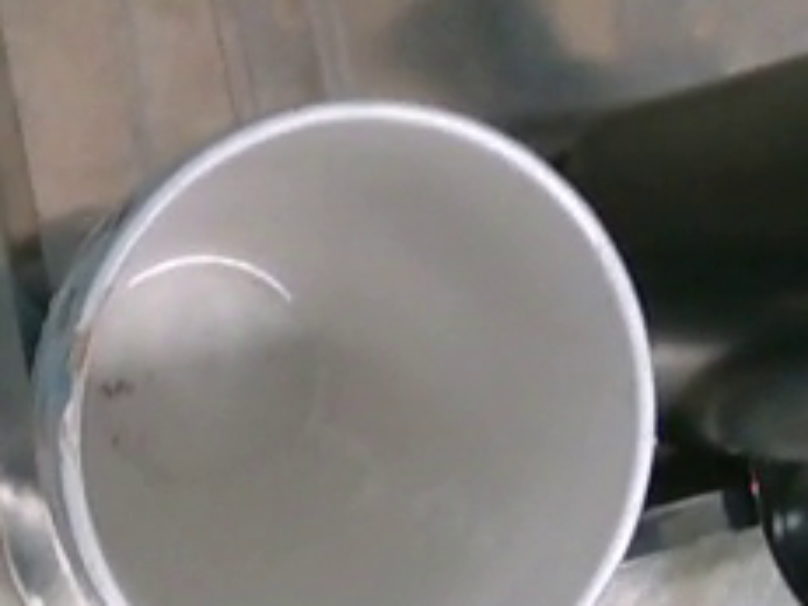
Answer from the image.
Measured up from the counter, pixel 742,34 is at 0 mm.
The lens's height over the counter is 269 mm.
